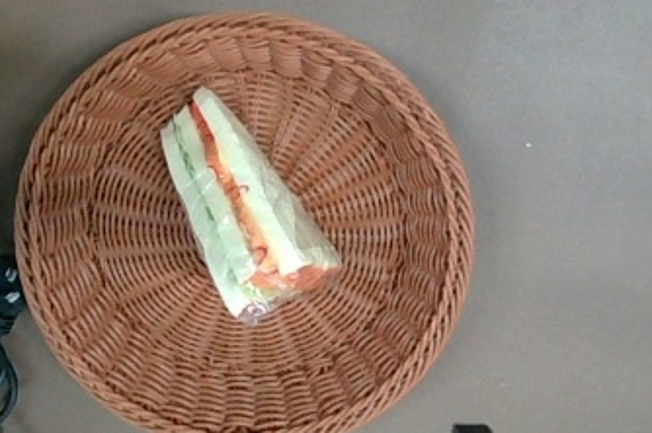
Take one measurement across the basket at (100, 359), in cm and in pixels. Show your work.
Actual span ≈ 29.2 cm
Opposite edges: (14, 233), (471, 233)
Apparent span = 471 − 14 = 457 px
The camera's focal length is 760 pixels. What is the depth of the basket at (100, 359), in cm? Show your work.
Depth = focal length × actual span / apparent span = 760 × 29.2 / 457 = 48.6 cm
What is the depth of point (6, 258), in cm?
52.9
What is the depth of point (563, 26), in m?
0.501
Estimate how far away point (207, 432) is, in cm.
51.6
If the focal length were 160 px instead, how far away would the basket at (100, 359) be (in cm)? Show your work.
Depth = focal length × actual span / apparent span = 160 × 29.2 / 457 = 10.2 cm
